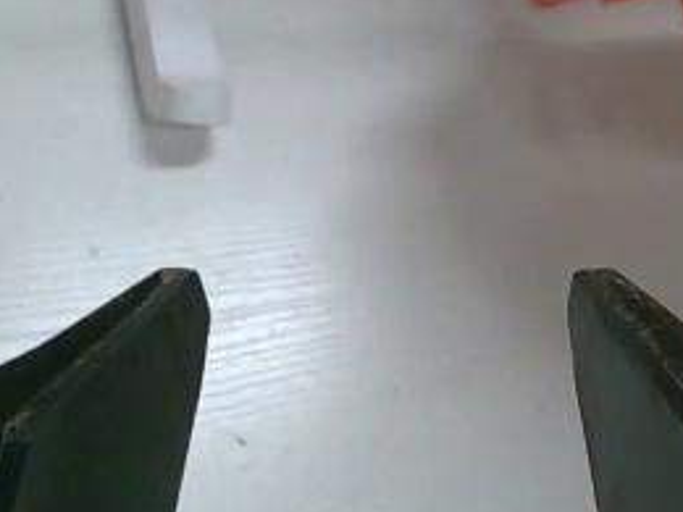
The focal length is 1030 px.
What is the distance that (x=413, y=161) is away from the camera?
0.471m

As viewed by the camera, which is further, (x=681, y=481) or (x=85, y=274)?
(x=85, y=274)

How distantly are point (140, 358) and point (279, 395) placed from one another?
28.5 centimetres

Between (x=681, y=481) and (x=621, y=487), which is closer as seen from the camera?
(x=681, y=481)

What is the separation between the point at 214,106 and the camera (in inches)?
16.64

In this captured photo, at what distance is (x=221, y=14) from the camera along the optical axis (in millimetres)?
465

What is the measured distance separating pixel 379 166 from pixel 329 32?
2.85 inches

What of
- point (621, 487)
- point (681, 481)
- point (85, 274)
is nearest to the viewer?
point (681, 481)

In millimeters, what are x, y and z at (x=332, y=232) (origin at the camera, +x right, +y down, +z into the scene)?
(-3, -11, 439)

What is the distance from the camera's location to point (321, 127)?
46.0 cm

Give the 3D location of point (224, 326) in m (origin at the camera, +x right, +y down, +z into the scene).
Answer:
(-0.044, 0.027, 0.405)

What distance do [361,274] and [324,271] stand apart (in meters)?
0.016

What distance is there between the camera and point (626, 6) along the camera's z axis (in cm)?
57.4

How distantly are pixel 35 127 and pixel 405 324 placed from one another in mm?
169

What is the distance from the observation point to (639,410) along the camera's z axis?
0.102 meters

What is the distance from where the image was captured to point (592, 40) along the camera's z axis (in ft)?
1.803

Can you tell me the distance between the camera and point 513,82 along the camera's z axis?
51.5cm

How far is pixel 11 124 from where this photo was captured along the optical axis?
0.406 m

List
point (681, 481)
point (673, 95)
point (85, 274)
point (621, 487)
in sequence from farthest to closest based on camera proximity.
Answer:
point (673, 95), point (85, 274), point (621, 487), point (681, 481)

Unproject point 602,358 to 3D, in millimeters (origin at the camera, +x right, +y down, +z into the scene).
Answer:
(31, 12, 122)

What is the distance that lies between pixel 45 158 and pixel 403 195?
0.153 meters

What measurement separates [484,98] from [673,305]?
0.451 feet

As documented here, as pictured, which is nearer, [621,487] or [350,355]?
[621,487]
